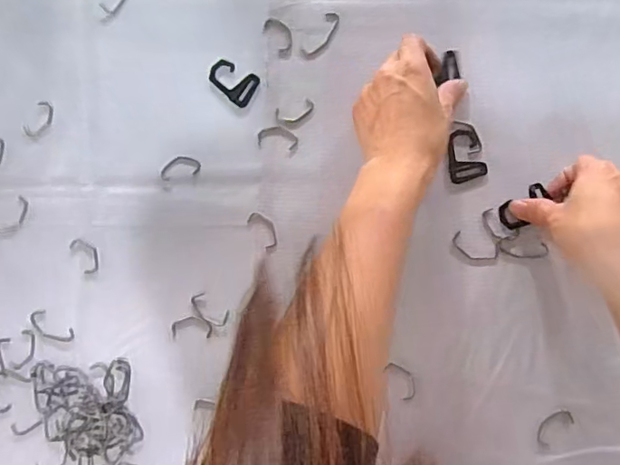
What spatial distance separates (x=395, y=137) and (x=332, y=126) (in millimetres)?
93

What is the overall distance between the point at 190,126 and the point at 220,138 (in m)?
0.03

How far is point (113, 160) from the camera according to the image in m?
0.46

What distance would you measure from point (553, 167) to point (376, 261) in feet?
0.70

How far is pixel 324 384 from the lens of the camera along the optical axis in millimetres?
241

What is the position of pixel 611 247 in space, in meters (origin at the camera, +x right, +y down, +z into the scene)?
(0.185, 0.009, 0.311)

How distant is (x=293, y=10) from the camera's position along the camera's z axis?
44.7cm

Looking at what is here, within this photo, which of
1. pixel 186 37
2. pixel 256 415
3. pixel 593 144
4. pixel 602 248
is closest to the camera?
pixel 256 415

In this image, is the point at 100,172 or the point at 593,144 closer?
the point at 593,144

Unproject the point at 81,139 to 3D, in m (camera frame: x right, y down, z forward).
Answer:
(-0.196, -0.080, 0.468)

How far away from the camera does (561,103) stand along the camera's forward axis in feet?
1.37

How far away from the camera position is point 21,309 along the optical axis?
18.38 inches

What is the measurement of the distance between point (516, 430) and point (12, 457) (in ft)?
1.37

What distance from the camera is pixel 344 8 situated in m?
0.44

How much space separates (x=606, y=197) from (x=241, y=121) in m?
0.29

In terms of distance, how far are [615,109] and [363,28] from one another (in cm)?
21.7

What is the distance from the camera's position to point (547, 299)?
1.360 ft

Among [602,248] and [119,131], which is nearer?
[602,248]

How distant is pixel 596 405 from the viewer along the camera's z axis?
40.7 centimetres

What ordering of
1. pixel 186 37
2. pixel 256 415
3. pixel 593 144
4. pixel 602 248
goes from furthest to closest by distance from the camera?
pixel 186 37 → pixel 593 144 → pixel 602 248 → pixel 256 415

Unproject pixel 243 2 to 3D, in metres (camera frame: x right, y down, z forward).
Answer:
(-0.055, -0.197, 0.453)

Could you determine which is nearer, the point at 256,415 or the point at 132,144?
the point at 256,415

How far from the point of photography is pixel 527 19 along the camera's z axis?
42.0 centimetres
